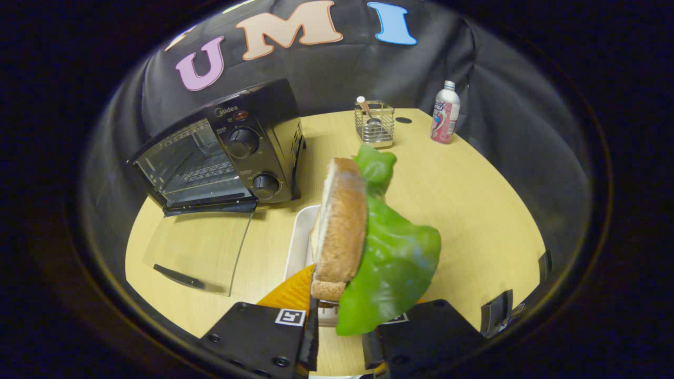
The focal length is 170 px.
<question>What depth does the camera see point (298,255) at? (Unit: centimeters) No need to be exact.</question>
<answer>19 centimeters.</answer>
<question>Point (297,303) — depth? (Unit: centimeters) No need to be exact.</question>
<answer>7 centimeters.</answer>
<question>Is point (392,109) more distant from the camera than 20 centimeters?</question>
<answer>Yep.</answer>
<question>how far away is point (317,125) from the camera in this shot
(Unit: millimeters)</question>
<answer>496 millimeters.</answer>
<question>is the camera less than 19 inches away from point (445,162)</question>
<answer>Yep.</answer>
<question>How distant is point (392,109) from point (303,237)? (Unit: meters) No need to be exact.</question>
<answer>0.33 meters.</answer>
